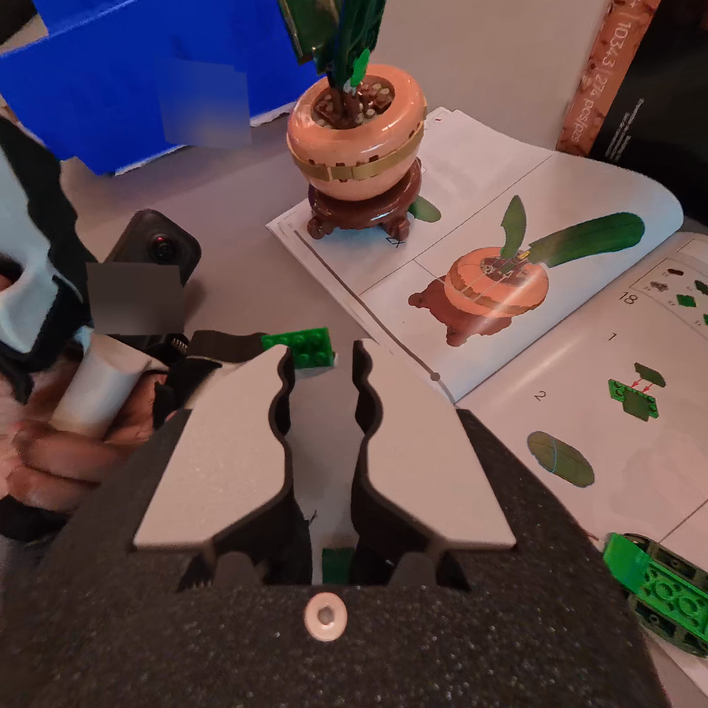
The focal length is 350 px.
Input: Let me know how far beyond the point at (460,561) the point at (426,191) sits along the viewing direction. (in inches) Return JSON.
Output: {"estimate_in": 8.2}
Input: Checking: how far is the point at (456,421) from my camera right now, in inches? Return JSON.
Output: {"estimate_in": 3.6}
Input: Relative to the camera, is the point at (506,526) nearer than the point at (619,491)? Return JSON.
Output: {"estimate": true}
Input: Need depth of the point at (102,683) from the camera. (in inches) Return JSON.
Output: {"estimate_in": 1.5}
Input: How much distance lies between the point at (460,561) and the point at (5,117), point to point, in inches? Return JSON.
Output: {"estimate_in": 5.3}
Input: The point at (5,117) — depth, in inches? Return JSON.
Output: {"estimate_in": 3.1}
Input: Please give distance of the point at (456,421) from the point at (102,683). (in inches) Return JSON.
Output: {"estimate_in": 3.2}
